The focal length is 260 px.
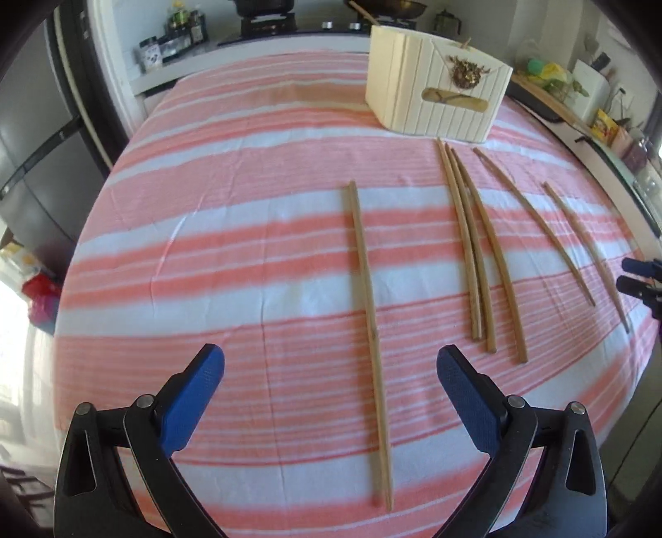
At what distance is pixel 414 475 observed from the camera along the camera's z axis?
0.102 m

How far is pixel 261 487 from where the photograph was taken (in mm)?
98

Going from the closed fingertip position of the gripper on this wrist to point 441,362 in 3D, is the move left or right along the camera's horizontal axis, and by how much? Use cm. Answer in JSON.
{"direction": "right", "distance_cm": 5.0}

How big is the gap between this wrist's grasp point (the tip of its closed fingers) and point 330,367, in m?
0.018

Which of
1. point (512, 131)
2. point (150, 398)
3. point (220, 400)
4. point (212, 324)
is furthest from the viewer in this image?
point (512, 131)

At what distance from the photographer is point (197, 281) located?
16.1cm

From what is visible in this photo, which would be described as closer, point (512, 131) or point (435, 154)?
point (435, 154)

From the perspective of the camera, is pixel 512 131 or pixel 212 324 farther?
pixel 512 131

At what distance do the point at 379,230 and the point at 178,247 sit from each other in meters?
0.155

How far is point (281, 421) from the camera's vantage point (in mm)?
119

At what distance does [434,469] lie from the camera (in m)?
0.103

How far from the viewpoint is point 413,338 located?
0.145m

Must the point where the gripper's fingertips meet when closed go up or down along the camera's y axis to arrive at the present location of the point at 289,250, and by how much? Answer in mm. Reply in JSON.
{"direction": "up", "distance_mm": 50}

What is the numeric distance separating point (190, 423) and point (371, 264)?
0.461 ft

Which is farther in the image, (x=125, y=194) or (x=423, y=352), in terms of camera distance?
(x=125, y=194)

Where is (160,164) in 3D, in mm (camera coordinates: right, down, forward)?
(-195, -126, 230)

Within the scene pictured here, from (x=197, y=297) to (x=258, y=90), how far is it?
363mm

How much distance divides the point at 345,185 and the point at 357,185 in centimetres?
1.1

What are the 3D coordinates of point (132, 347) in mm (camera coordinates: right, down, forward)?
(-136, 51, 133)

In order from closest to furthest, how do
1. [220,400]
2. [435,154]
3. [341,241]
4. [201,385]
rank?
1. [201,385]
2. [220,400]
3. [341,241]
4. [435,154]

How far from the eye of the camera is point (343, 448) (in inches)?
4.43

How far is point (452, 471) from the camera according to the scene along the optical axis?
0.101 m

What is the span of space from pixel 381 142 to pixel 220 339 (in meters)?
0.242

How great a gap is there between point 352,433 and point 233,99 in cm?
43.6

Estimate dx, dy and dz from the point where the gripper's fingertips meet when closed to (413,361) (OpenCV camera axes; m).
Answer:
(0.050, 0.017, 0.007)

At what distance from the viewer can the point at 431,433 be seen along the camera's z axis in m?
0.115

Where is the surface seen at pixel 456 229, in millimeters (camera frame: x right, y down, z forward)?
(105, -37, 190)
